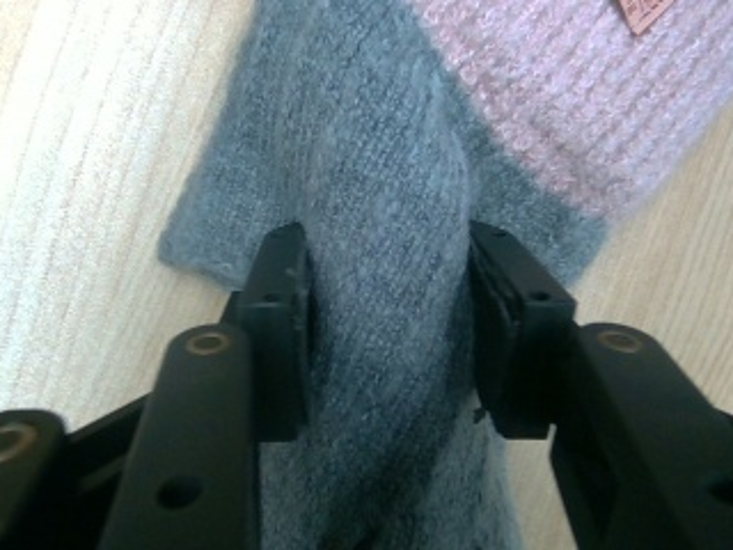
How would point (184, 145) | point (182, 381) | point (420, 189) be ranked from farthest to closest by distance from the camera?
point (184, 145) > point (420, 189) > point (182, 381)

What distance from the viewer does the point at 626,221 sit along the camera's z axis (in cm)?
12.3

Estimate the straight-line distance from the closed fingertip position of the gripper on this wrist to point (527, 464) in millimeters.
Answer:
54

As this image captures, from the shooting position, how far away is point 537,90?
3.98 inches

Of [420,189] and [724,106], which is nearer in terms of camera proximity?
[420,189]

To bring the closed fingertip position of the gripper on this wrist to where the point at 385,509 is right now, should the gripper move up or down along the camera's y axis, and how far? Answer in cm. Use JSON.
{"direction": "down", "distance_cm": 3.8}

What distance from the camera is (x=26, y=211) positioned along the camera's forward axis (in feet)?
0.343

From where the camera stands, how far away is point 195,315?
0.357 ft

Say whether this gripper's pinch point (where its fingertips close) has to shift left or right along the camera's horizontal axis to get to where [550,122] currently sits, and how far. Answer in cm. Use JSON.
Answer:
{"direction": "right", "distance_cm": 3.1}

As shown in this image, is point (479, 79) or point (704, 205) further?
point (704, 205)

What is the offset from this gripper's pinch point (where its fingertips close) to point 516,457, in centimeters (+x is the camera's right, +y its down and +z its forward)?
(2.9, 4.1, 0.7)

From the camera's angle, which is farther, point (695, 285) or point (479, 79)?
point (695, 285)

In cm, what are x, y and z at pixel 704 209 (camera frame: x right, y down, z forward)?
(8.4, -1.6, 12.6)

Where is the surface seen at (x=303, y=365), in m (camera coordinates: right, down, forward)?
(-0.010, 0.014, 0.077)

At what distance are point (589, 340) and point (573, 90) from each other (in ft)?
0.184

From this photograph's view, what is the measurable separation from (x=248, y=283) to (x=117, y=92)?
2.41 inches

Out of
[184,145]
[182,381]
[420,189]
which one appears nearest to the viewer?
[182,381]

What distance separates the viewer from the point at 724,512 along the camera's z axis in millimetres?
48

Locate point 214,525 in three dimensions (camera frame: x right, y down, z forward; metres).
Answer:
(-0.014, 0.024, 0.046)

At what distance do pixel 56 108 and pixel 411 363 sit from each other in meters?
0.093

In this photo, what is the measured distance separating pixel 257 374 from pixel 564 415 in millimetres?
47

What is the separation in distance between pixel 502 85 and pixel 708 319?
0.265 feet

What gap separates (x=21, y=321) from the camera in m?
0.104

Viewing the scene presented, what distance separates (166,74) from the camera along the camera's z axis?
10.8cm

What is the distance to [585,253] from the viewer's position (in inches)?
4.66

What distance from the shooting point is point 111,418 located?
6.7cm

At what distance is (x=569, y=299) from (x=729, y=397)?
0.275ft
